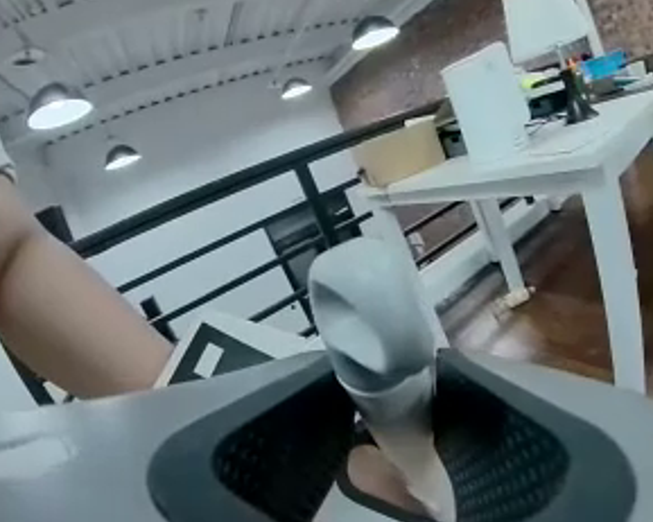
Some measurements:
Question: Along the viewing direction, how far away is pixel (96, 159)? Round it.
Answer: 5.3 m

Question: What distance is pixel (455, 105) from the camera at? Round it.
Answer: 0.7 m

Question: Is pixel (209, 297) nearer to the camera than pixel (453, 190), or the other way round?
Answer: pixel (453, 190)

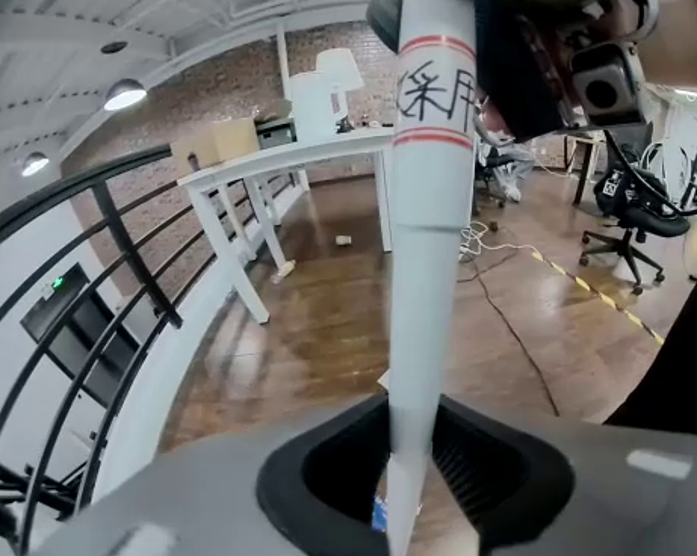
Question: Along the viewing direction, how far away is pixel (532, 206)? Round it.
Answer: 1.8 m

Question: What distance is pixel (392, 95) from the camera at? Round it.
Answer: 2.8 m

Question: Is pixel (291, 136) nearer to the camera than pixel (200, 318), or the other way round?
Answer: pixel (291, 136)

